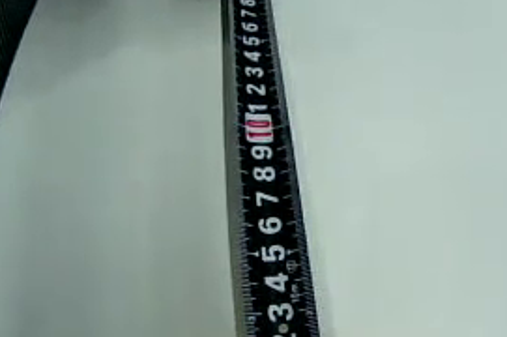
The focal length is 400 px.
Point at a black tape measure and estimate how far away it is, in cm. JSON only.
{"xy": [277, 313], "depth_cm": 12.3}
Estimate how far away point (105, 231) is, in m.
0.149
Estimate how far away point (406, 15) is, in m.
0.191
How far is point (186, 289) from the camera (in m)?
0.139
